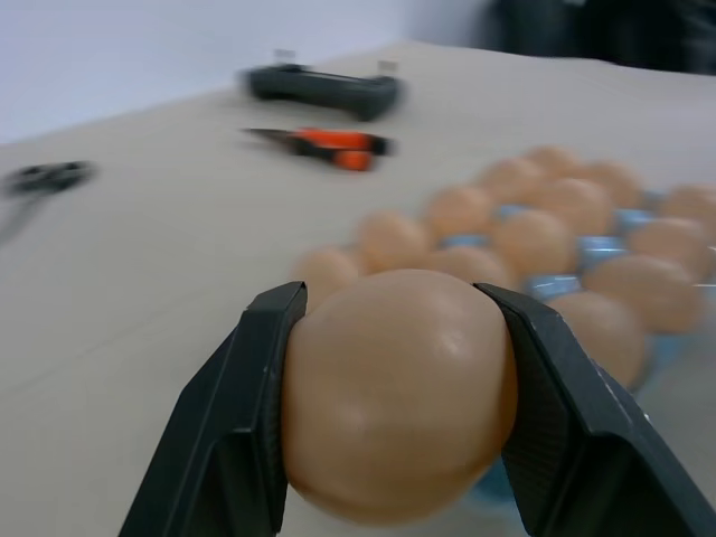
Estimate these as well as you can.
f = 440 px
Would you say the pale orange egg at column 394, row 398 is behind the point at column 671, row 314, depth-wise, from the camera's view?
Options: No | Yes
No
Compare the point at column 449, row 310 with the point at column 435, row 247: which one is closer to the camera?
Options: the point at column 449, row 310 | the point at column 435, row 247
the point at column 449, row 310
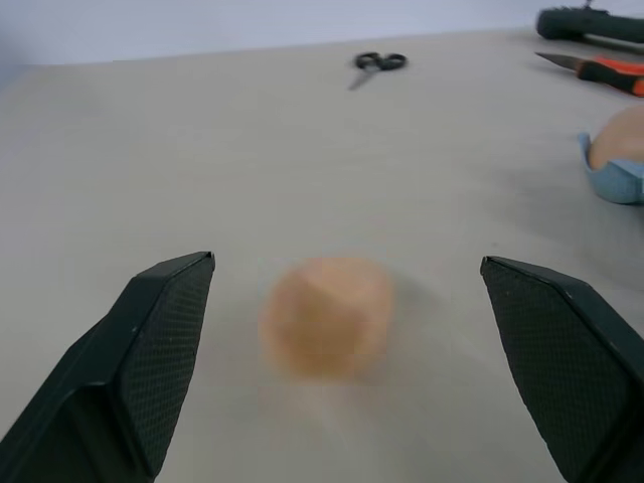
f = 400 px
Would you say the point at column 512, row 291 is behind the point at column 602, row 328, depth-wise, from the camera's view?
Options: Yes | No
Yes
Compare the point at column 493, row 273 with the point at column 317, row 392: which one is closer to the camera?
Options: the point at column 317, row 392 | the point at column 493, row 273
the point at column 493, row 273
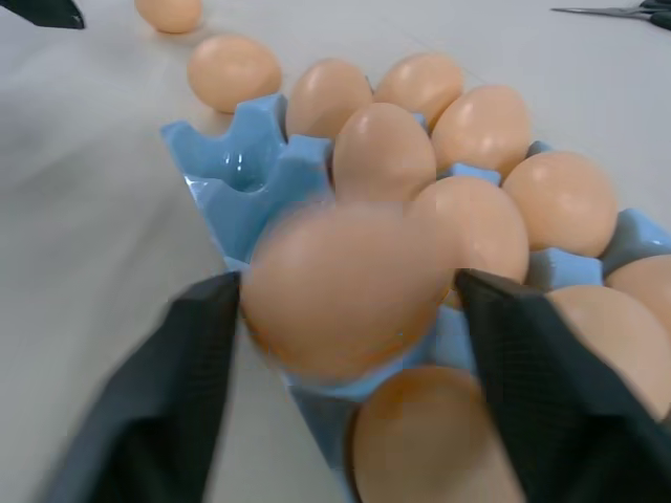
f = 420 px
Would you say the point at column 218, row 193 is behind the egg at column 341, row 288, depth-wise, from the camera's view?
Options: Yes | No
Yes
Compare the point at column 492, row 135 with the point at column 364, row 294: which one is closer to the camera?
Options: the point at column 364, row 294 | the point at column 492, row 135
the point at column 364, row 294
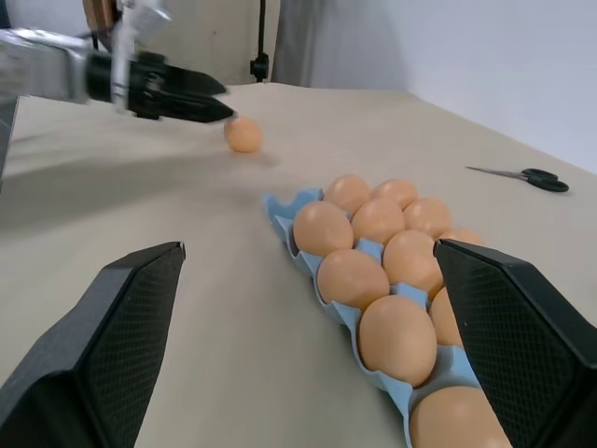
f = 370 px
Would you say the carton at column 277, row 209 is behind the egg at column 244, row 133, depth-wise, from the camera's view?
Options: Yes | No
No
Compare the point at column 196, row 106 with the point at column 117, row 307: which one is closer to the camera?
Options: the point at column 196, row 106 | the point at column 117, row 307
the point at column 117, row 307
